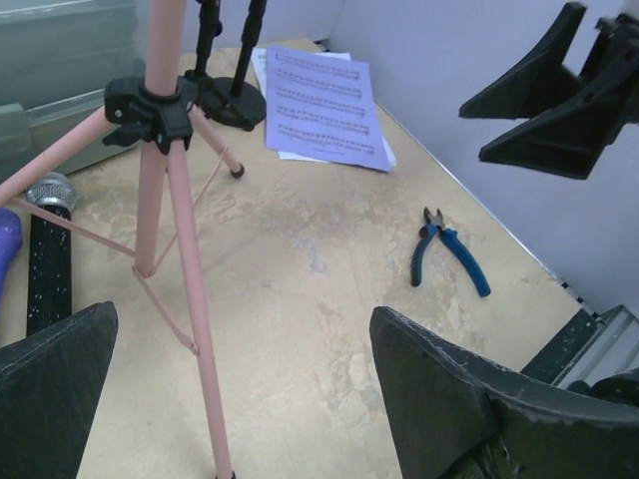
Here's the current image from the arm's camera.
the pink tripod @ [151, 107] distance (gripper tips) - 16.7cm
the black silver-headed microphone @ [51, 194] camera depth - 45.6cm
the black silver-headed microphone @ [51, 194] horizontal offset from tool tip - Left by 21.9cm
